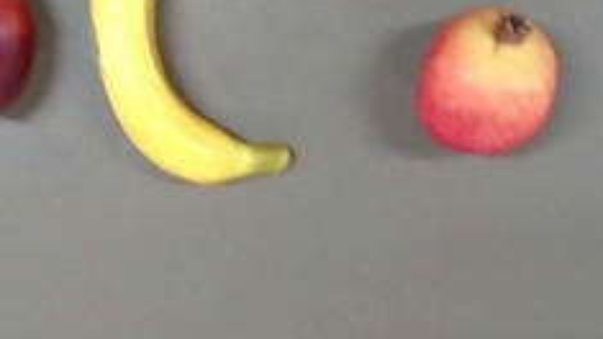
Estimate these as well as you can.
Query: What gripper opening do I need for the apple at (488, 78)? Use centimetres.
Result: 7.4
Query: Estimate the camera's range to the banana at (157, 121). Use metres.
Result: 0.574
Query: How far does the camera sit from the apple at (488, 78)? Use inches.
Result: 20.4
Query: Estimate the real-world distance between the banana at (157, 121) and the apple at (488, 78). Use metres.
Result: 0.187
